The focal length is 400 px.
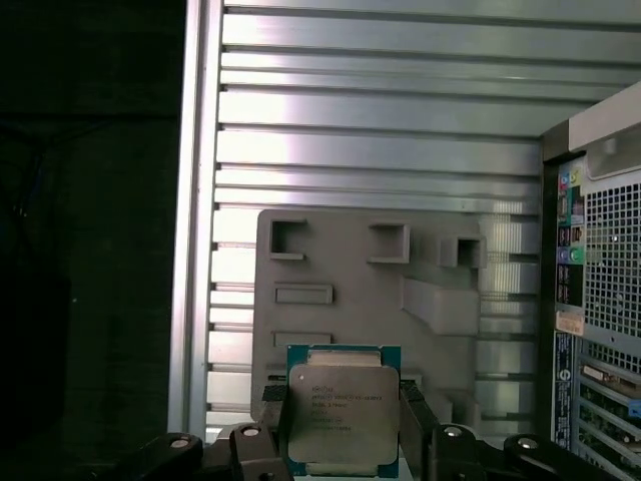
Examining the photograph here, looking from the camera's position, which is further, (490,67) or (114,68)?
(114,68)

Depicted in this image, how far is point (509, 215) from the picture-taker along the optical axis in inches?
15.62

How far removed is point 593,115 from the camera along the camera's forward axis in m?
0.312

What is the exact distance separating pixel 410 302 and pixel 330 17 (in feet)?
0.961

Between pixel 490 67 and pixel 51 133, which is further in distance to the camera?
pixel 51 133

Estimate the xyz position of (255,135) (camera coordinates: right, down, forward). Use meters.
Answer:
(-0.063, -0.109, 0.397)

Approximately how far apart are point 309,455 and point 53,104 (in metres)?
1.454

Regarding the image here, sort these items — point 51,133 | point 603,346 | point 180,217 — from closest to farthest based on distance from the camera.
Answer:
point 603,346
point 180,217
point 51,133

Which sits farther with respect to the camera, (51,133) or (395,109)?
(51,133)

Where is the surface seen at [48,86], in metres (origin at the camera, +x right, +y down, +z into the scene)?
(-0.845, -0.494, 1.230)

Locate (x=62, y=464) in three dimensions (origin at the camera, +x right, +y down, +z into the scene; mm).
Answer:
(-790, 679, 1213)

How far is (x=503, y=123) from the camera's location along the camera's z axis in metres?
0.398

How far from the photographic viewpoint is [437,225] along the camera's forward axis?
0.392 meters

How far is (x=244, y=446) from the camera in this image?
101 millimetres

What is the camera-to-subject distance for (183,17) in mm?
1234

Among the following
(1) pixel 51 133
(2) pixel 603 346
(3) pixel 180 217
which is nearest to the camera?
(2) pixel 603 346

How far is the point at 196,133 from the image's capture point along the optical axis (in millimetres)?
398

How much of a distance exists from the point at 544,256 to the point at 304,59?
30.4 centimetres

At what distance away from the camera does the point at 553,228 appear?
0.378m

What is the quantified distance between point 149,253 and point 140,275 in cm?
7.3

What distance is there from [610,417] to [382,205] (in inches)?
10.41

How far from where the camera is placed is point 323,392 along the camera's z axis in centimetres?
15.1

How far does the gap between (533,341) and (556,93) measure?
0.251 metres
